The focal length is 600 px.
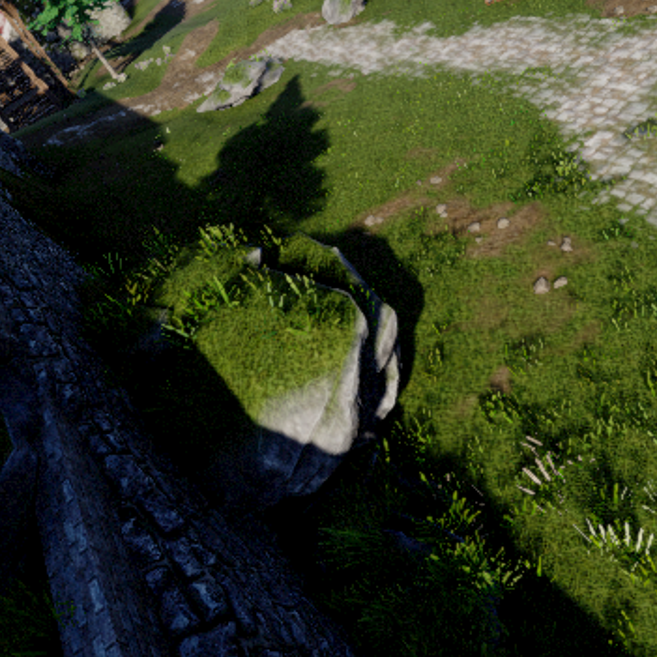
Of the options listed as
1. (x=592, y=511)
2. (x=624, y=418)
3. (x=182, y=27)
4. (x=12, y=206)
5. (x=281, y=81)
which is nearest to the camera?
(x=592, y=511)

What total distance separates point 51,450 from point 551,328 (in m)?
8.85

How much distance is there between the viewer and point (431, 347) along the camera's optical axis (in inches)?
490

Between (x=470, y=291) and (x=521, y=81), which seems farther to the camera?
(x=521, y=81)

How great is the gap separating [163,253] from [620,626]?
9634 mm

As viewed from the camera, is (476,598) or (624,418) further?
(624,418)

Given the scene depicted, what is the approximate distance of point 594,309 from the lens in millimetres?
11445

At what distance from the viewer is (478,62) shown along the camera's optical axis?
19.6 m

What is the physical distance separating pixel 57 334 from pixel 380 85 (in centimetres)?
1623

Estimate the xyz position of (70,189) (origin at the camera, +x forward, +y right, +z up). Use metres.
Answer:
(21.91, -9.81, 5.27)

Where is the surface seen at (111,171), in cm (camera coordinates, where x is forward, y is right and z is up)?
(2313, -869, 629)

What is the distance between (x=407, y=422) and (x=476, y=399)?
4.39 feet

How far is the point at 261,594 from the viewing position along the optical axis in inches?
288

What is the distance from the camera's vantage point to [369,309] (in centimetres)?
1026

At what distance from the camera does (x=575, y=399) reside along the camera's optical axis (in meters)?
10.4

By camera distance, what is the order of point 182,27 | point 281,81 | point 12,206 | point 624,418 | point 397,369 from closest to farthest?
point 624,418 < point 397,369 < point 12,206 < point 281,81 < point 182,27

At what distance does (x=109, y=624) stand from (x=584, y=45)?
18835mm

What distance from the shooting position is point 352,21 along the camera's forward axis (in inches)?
1062

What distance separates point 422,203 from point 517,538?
917cm

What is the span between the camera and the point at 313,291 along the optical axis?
954 cm

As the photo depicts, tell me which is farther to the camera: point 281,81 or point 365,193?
point 281,81

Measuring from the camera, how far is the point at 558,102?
16251 mm

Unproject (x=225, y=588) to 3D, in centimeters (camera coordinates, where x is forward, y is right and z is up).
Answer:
(674, -117, -289)
